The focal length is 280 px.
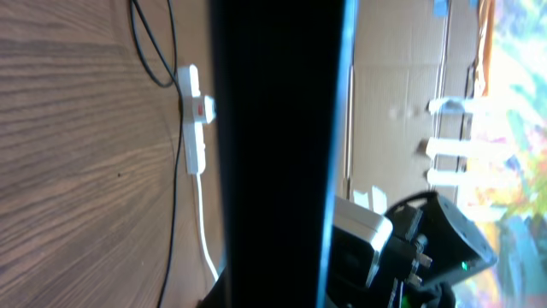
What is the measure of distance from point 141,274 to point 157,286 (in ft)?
0.189

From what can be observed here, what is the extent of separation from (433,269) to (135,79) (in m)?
0.368

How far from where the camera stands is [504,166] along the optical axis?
3.299 feet

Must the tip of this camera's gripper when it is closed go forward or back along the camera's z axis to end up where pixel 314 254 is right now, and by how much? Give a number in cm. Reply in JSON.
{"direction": "back", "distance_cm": 2.9}

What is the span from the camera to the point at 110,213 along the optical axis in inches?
10.95

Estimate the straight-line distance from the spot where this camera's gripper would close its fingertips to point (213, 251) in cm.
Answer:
70.1

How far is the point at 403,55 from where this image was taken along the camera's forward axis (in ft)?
2.971

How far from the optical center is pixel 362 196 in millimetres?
1014

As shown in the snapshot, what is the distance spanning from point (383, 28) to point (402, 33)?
0.067 metres

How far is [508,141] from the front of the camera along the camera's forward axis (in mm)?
982

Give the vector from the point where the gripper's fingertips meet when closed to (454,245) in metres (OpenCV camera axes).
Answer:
(0.133, 0.033, 0.106)

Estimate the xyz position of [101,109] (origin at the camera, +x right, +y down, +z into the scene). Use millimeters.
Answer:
(-169, -43, 269)

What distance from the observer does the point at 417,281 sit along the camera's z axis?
0.705 ft

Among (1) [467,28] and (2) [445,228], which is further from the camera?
(1) [467,28]

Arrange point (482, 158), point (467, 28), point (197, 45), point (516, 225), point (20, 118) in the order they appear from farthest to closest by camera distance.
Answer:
point (516, 225) > point (482, 158) > point (467, 28) > point (197, 45) > point (20, 118)

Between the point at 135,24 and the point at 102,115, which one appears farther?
the point at 135,24

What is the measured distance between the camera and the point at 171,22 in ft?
1.554

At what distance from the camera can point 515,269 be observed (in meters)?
1.113

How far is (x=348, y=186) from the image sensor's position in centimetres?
100.1

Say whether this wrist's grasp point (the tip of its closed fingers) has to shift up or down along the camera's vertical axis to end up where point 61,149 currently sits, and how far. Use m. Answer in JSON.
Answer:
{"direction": "up", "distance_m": 0.038}

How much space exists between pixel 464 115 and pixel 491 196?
342 mm

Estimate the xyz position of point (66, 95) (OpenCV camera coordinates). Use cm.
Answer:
(-16.8, -4.8, 22.2)

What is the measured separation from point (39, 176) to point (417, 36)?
3.350 feet

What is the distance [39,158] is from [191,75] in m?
0.340

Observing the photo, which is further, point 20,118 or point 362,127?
point 362,127

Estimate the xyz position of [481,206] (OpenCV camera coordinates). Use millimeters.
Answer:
(784, 196, 1040)

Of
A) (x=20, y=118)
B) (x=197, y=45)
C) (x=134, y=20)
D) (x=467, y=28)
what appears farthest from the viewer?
(x=467, y=28)
